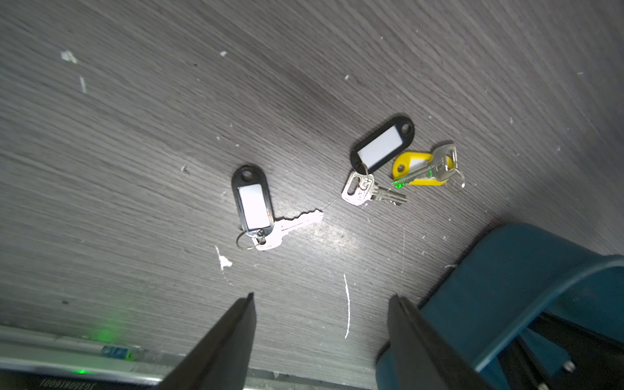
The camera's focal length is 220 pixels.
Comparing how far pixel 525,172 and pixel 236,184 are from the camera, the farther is pixel 525,172.
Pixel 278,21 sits eleven centimetres from the camera.
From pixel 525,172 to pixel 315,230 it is eighteen centimetres.
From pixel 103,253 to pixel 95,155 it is six centimetres.
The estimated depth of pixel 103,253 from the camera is fourteen centimetres.
